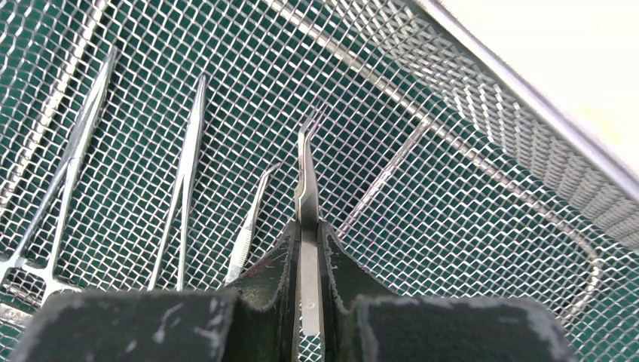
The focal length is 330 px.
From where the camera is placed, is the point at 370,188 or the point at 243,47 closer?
the point at 243,47

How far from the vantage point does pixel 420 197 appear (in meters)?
0.175

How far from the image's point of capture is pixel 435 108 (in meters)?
0.164

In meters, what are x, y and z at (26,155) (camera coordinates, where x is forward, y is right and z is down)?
(0.163, -0.148, -0.014)

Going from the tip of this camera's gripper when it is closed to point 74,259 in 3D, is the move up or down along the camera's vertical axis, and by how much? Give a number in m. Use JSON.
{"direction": "down", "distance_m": 0.022}

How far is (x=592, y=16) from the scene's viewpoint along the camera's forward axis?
157 millimetres

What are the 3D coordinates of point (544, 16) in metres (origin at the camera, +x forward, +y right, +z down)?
(0.156, 0.109, -0.081)

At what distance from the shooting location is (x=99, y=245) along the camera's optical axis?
0.174 metres

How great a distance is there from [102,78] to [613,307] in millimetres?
303

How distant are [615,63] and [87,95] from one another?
26.1 cm

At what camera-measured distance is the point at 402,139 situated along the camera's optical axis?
169 millimetres

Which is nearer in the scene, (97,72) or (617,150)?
(97,72)

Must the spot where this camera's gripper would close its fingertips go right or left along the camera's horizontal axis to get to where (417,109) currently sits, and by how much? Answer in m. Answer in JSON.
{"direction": "right", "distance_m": 0.053}

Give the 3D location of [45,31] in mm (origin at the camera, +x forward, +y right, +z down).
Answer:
(147, -125, -69)

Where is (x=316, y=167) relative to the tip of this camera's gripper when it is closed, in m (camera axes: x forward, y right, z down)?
(0.019, 0.002, -0.028)

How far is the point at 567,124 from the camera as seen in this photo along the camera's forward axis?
0.338ft

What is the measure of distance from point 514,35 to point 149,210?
0.672ft

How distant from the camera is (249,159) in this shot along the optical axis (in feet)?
0.541

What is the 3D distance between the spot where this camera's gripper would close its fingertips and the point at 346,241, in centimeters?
4.0

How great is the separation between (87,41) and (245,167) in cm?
9.1

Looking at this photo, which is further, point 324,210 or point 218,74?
point 324,210

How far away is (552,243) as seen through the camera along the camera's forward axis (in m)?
0.185

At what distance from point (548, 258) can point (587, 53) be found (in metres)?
0.111

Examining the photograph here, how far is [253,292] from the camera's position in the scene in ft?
0.230

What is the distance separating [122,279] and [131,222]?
0.037 meters
